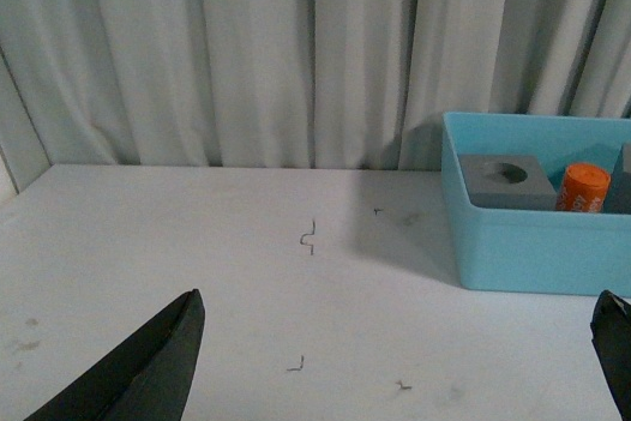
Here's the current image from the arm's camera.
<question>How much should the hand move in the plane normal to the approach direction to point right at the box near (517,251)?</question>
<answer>15.3 centimeters to the right / 20.0 centimeters down</answer>
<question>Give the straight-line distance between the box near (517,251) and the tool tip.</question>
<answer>38.0 centimeters</answer>
